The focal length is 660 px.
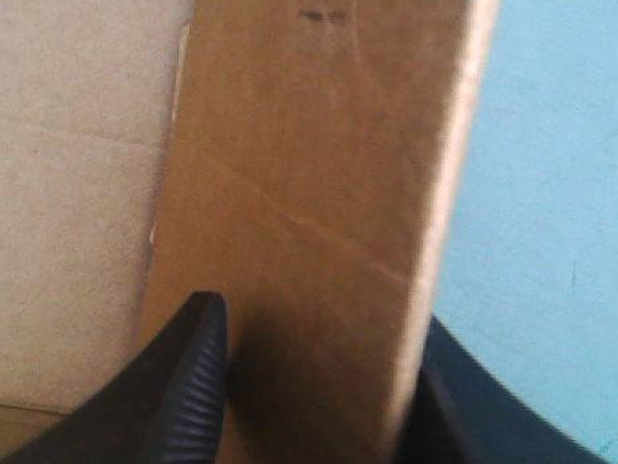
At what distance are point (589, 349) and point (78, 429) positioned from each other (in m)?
0.170

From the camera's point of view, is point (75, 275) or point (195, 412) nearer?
point (195, 412)

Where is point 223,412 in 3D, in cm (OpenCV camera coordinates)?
(-1.5, 3.2, 12.1)

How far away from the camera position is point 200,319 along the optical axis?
0.348 feet

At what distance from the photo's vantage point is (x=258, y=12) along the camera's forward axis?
12.5 cm

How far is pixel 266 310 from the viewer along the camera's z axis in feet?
0.386

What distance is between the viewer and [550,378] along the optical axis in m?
0.208

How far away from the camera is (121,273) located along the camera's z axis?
0.178 m

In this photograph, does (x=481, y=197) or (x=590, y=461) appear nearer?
(x=590, y=461)

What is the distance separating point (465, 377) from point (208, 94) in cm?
8.5

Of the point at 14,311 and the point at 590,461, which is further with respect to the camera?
the point at 14,311

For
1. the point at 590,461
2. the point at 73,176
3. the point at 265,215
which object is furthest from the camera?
the point at 73,176

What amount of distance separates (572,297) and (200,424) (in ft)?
0.457

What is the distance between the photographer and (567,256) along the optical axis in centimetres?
19.9

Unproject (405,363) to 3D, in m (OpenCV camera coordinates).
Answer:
(0.013, 0.017, 0.090)

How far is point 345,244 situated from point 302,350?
0.021 meters

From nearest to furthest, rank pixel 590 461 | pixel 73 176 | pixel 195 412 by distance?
pixel 590 461 < pixel 195 412 < pixel 73 176

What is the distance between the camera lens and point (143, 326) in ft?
0.588

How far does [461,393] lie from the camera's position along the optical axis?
0.289ft

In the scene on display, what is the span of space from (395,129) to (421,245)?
16 mm

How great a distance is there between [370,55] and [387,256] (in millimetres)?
29

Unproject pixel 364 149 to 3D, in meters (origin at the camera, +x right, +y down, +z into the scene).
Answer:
(0.008, -0.012, 0.094)

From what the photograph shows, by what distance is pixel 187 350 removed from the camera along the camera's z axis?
97mm
